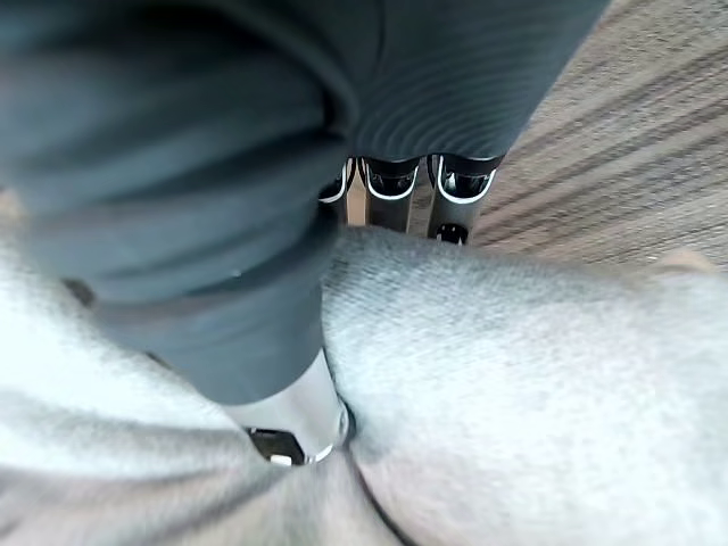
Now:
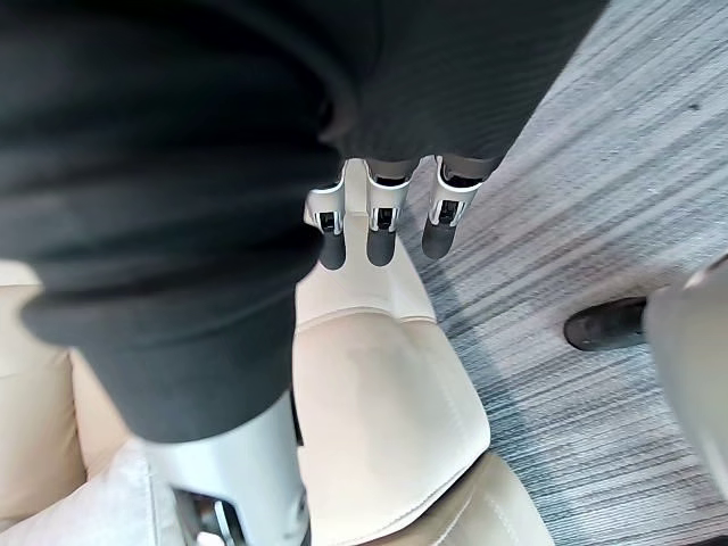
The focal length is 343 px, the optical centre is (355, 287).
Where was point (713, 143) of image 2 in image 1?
out of view
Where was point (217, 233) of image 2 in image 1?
on the gripper
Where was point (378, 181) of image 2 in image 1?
on the gripper
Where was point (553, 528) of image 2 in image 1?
out of view
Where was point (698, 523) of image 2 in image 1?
out of view
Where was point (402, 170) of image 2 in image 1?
on the gripper
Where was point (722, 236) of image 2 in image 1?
out of view
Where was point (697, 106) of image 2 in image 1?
out of view
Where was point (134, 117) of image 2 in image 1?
on the gripper
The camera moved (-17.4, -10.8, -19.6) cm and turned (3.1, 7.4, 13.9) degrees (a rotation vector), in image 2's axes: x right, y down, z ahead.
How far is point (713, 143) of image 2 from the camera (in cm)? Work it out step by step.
Same point in image 1: out of view, so can't triangulate
Depth ≈ 43.5 cm
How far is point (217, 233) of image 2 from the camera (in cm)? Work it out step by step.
Same point in image 1: it moves with the camera, so can't triangulate
Depth ≈ 5.0 cm
